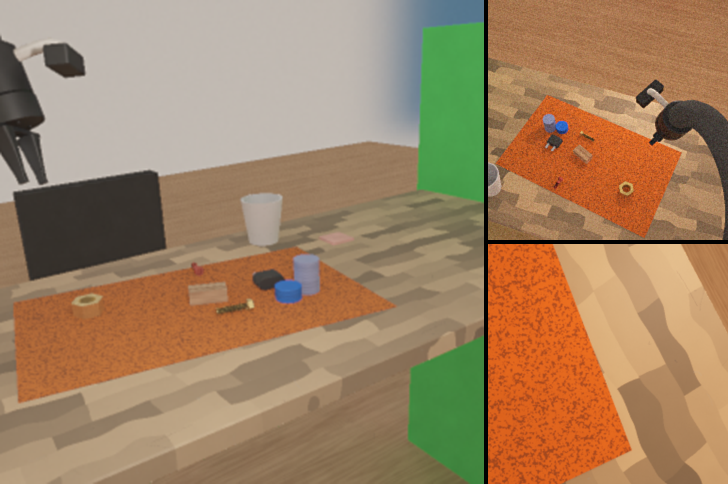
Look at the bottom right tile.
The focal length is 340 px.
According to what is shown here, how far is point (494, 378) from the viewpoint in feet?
1.022

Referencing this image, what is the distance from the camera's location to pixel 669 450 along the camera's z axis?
1.192ft

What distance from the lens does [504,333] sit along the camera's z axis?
31.7 cm

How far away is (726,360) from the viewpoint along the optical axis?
15.37 inches

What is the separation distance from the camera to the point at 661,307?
37.0 cm
